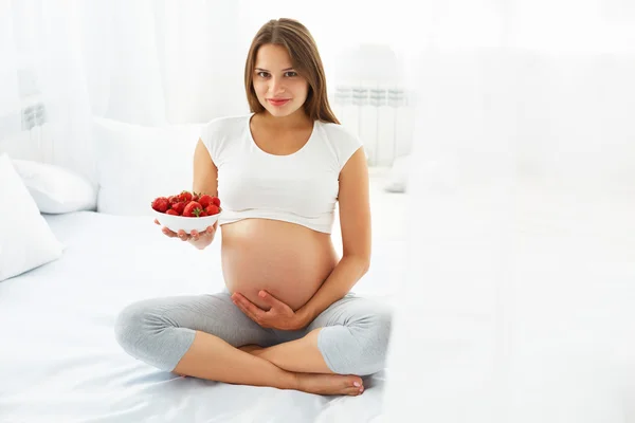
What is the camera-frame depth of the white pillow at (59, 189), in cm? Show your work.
Opposite edges: (11, 159), (95, 209)
Physical size across the line of sight ~ 29.8 cm
Size in pixels = sqrt((95 - 11)**2 + (209 - 159)**2) = 98 px
Focal length ~ 730 px
Distance = focal length * physical size / size in pixels = 730 * 29.8 / 98 = 222.0 cm
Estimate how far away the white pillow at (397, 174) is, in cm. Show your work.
Opposite edges: (403, 156), (394, 193)
Physical size across the line of sight ~ 12.9 cm
Size in pixels = sqrt((403 - 394)**2 + (193 - 156)**2) = 38 px
Distance = focal length * physical size / size in pixels = 730 * 12.9 / 38 = 247.8 cm
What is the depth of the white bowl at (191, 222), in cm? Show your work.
Opposite edges: (155, 216), (219, 217)
Physical size across the line of sight ~ 11.3 cm
Size in pixels = sqrt((219 - 155)**2 + (217 - 216)**2) = 64 px
Distance = focal length * physical size / size in pixels = 730 * 11.3 / 64 = 128.9 cm
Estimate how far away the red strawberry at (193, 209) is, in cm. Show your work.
Opposite edges: (183, 210), (203, 210)
Physical size across the line of sight ~ 3.5 cm
Size in pixels = 203 - 183 = 20 px
Distance = focal length * physical size / size in pixels = 730 * 3.5 / 20 = 127.8 cm
